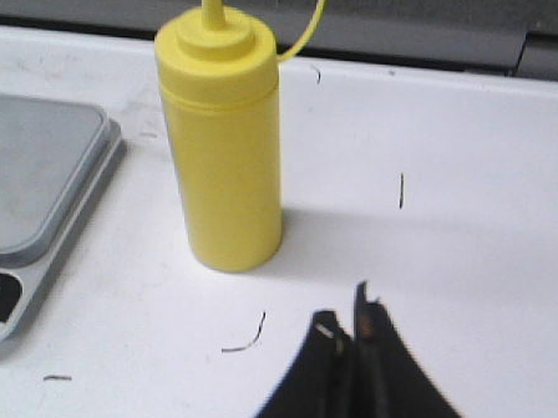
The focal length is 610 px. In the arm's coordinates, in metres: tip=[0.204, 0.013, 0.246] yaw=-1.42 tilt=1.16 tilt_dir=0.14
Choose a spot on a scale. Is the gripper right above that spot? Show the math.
Scale: at (14, 203)
Going straight down, the gripper lands: below the image
Gap right in the image ≈ -0.207 m
Gap up in the image ≈ 0.214 m
Image right, in the arm's axes = (cos(yaw), sin(yaw)) = (cos(-1.42), sin(-1.42)) = (0.150, -0.989)
Image up, in the arm's axes = (-sin(yaw), cos(yaw)) = (0.989, 0.150)
Move = gap right × image right + gap up × image up = -0.207 × (0.150, -0.989) + 0.214 × (0.989, 0.150) = (0.181, 0.237) m
Target = tip + move = (0.204, 0.013) + (0.181, 0.237) = (0.385, 0.250) m
Distance to move = √(0.181² + 0.237²) = 0.298 m
Lined up (within 0.02 m)? 0.298 ≥ 0.02, so no
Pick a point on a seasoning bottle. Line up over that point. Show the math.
Seasoning bottle: at (221, 141)
Going straight down, the gripper lands: below the image
Gap right in the image ≈ -0.064 m
Gap up in the image ≈ 0.187 m
Image right, in the arm's axes = (cos(yaw), sin(yaw)) = (cos(-1.42), sin(-1.42)) = (0.150, -0.989)
Image up, in the arm's axes = (-sin(yaw), cos(yaw)) = (0.989, 0.150)
Move = gap right × image right + gap up × image up = -0.064 × (0.150, -0.989) + 0.187 × (0.989, 0.150) = (0.175, 0.091) m
Target = tip + move = (0.204, 0.013) + (0.175, 0.091) = (0.379, 0.104) m
Distance to move = √(0.175² + 0.091²) = 0.197 m
Lined up before moving (within 0.02 m)? 0.197 ≥ 0.02, so no
